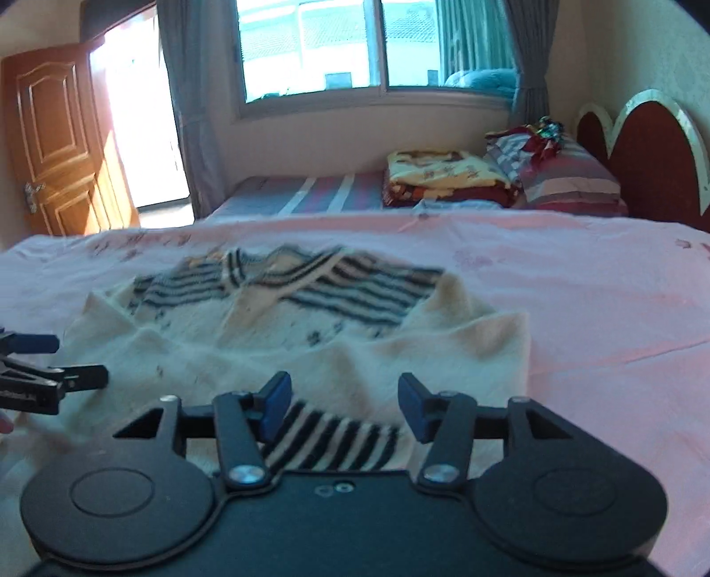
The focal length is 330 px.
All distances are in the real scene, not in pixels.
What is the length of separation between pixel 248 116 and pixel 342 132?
580 mm

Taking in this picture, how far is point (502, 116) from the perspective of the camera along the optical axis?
1495mm

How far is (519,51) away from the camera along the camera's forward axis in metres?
1.18

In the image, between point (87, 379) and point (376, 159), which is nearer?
point (87, 379)

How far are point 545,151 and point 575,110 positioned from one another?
825 mm

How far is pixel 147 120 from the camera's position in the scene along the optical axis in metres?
2.12

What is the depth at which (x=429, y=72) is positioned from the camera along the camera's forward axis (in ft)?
7.79

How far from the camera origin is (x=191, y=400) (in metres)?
0.19

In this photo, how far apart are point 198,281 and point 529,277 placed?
34.5 cm

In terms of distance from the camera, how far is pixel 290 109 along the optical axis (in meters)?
1.62

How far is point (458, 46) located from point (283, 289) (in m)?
3.25

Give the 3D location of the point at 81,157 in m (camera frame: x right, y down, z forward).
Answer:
(-1.853, -1.009, 1.566)

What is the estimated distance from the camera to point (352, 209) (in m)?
1.27

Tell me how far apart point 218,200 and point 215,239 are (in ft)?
5.26

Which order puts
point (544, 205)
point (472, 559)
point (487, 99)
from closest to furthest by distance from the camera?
point (472, 559) < point (544, 205) < point (487, 99)

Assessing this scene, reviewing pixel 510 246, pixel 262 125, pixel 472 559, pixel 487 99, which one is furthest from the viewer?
pixel 262 125

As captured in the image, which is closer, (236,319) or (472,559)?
(472,559)

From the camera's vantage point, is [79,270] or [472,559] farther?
[79,270]

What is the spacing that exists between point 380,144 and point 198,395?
5.753 feet

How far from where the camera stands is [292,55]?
1.53m

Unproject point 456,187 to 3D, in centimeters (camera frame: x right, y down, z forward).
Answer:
(40.4, -42.9, 113.1)

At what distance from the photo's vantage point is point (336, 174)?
1.76 metres

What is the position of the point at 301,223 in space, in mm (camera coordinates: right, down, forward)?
(-60, -103, 420)
